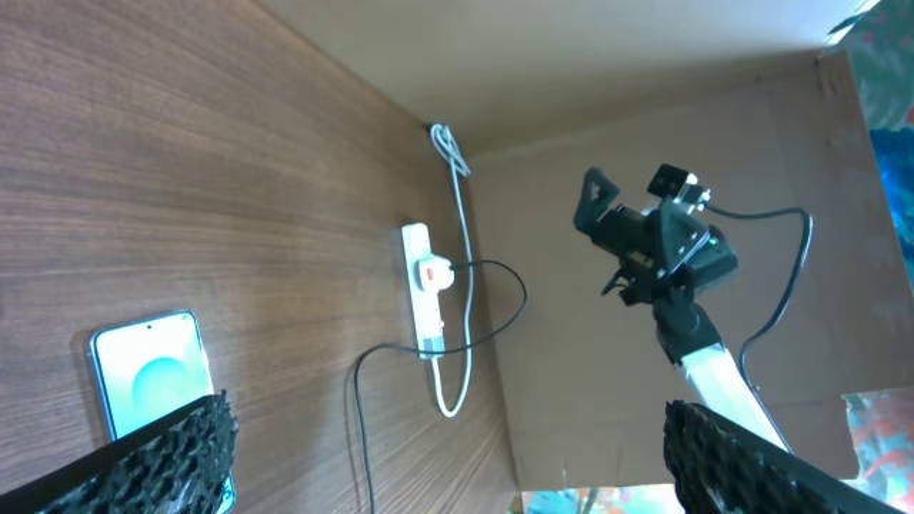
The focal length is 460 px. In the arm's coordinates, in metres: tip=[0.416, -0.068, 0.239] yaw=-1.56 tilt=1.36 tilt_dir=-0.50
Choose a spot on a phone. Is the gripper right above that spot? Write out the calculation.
Phone: pixel (147, 356)
Spot straight below the gripper: left of the picture
Offset right in the picture: about 0.090 m
Offset up in the picture: about 0.079 m
Picture right, in the arm's axes = (cos(yaw), sin(yaw)) = (cos(-1.56), sin(-1.56)) = (0.011, -1.000)
Picture up, in the arm's axes = (-sin(yaw), cos(yaw)) = (1.000, 0.011)
Move = offset right * picture right + offset up * picture up = 0.090 * (0.011, -1.000) + 0.079 * (1.000, 0.011) = (0.080, -0.089) m
New position = tip + move = (0.416, -0.068) + (0.080, -0.089) = (0.496, -0.157) m
Length of the move = sqrt(0.080^2 + (-0.089)^2) = 0.120 m
Lined up (within 0.02 m)? 0.120 >= 0.02, so no
